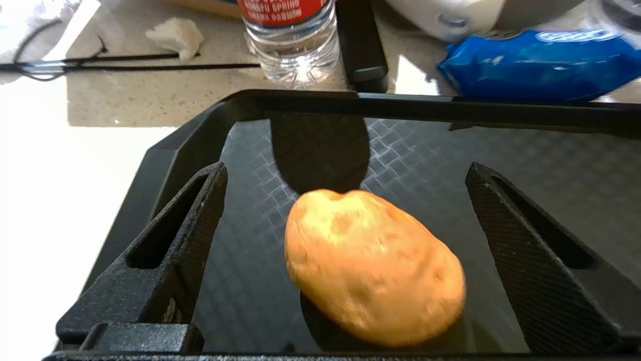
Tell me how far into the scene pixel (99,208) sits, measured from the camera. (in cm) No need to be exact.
23 cm.
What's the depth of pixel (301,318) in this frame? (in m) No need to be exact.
0.19 m.
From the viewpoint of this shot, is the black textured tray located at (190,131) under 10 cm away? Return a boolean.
False
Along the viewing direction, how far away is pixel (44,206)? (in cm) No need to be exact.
24 cm.
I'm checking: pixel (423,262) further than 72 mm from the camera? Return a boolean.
True
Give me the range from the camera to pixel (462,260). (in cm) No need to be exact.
19 cm.
